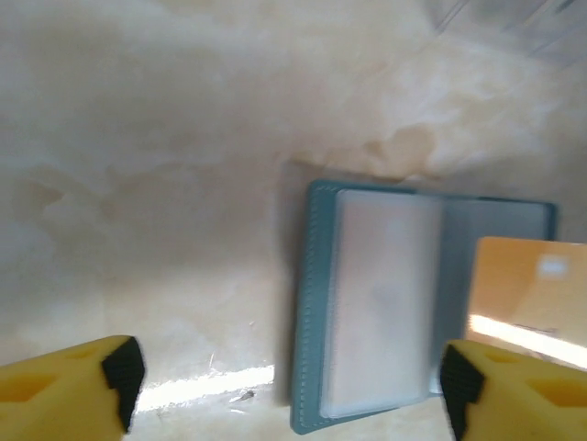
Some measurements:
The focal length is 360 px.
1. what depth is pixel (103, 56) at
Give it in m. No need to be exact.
Roughly 0.12 m.
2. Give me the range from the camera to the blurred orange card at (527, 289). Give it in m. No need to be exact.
Roughly 0.14 m.
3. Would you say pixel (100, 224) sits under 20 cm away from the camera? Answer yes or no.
Yes.
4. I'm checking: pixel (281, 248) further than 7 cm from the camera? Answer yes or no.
Yes.
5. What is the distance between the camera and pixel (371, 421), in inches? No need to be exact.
Roughly 7 in.
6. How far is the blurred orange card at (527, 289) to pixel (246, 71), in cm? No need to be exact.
Roughly 14 cm.
